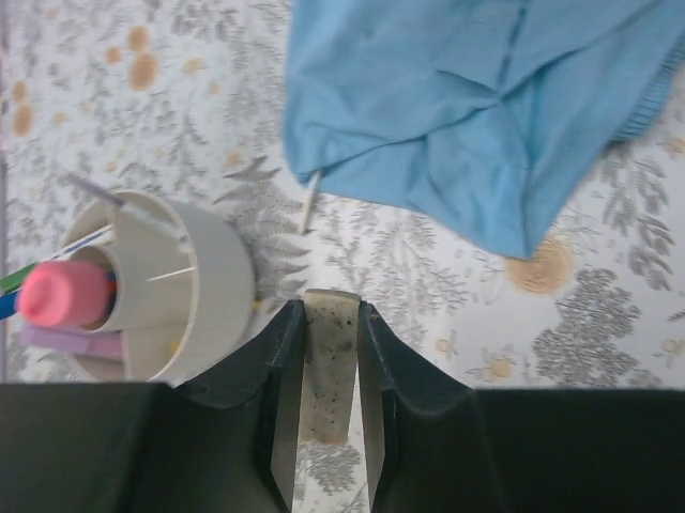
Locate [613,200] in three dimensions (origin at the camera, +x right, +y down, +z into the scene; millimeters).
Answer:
(186, -40, 276)

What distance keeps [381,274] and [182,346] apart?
156 millimetres

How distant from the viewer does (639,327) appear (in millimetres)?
266

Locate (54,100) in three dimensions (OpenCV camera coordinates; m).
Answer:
(-0.338, -0.192, 0.500)

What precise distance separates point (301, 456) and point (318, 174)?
0.236 metres

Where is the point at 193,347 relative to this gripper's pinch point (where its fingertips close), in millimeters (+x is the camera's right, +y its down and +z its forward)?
(-99, 44, 148)

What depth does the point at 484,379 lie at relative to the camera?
0.300 meters

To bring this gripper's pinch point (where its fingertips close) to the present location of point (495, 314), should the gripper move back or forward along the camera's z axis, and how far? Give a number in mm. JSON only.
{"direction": "forward", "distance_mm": 150}

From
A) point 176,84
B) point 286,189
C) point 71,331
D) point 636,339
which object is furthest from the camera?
point 176,84

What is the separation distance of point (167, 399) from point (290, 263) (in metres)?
0.330

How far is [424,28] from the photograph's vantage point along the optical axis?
312mm

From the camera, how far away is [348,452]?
334 millimetres

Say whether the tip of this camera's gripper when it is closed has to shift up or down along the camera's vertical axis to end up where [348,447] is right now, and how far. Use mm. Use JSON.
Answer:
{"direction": "down", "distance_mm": 132}

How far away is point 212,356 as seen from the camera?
33.1 cm

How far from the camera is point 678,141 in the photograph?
264 mm

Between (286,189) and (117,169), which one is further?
(117,169)

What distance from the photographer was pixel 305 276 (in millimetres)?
359

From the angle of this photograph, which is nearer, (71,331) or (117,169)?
(71,331)

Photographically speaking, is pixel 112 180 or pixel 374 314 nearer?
pixel 374 314

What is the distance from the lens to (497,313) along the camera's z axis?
299mm

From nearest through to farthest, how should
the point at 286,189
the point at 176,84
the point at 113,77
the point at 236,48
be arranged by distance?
the point at 286,189 → the point at 236,48 → the point at 176,84 → the point at 113,77

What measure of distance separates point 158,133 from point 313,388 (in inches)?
14.88

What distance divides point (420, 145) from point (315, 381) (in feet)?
0.738

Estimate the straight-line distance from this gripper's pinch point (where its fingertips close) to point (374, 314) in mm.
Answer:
25

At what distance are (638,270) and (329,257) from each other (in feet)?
0.714

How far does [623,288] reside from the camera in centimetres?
27.1

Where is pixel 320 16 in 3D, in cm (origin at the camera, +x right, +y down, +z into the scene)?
(-1.2, -21.0, 35.8)
